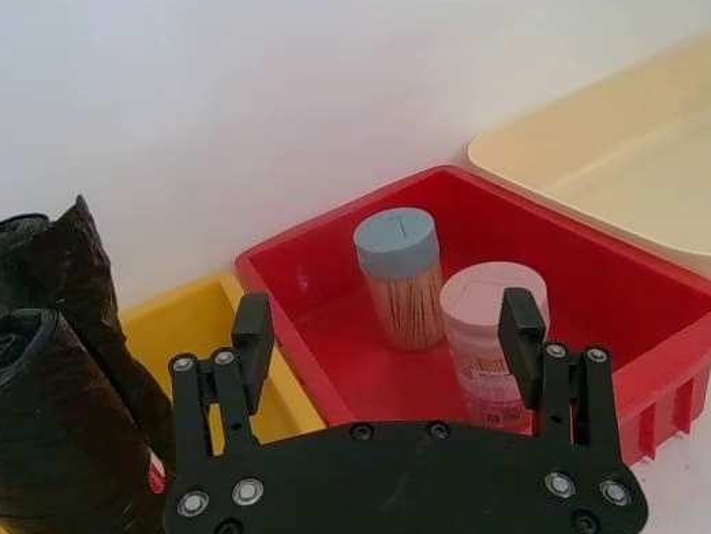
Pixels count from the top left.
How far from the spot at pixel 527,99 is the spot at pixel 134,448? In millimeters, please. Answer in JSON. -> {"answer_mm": 388}
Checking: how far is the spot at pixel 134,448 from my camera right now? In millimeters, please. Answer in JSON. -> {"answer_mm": 188}
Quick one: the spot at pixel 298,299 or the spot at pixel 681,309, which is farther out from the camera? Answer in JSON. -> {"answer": "spot at pixel 298,299"}
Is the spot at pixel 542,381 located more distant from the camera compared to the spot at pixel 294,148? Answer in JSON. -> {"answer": false}
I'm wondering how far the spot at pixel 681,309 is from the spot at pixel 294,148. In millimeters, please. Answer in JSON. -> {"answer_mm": 255}
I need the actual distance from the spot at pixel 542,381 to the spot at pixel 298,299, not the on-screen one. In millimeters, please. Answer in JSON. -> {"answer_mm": 274}
